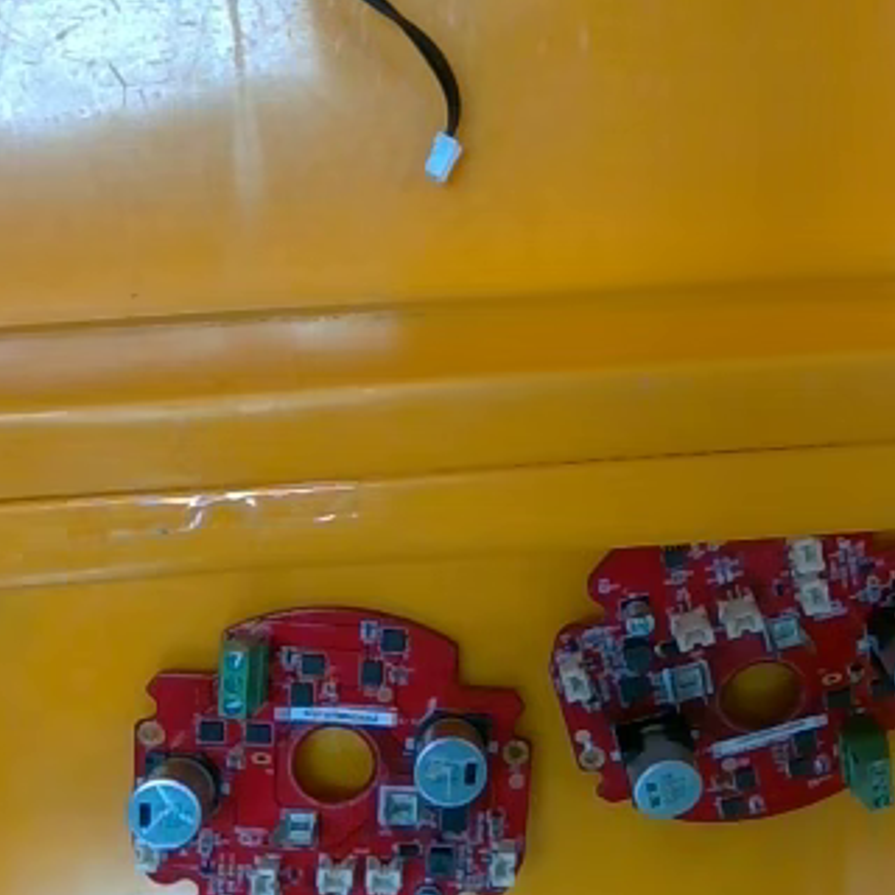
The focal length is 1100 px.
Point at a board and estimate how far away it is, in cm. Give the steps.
Location: (272, 871)
Endpoints: (135, 794), (527, 794)
Apparent size = 527 - 135 = 392 px
True size ≈ 8.8 cm
Depth = focal length · true size / apparent size = 1100 · 8.8 / 392 = 24.7 cm
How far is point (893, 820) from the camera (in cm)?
27.7
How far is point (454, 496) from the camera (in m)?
0.179
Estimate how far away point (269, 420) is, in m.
0.174
